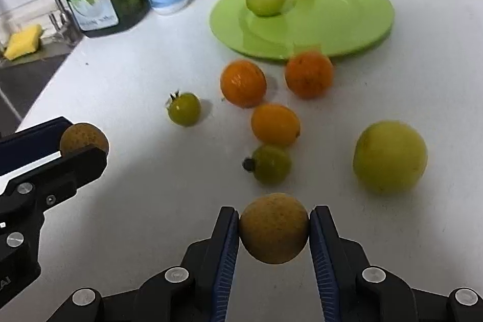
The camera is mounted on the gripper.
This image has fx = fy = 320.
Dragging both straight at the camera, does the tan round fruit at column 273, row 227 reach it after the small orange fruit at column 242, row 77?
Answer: No.
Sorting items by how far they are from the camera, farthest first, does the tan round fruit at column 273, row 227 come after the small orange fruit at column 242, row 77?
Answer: Yes.
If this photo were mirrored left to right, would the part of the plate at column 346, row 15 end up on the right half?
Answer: No.
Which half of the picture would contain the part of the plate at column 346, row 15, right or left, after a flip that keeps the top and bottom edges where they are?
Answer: Left.
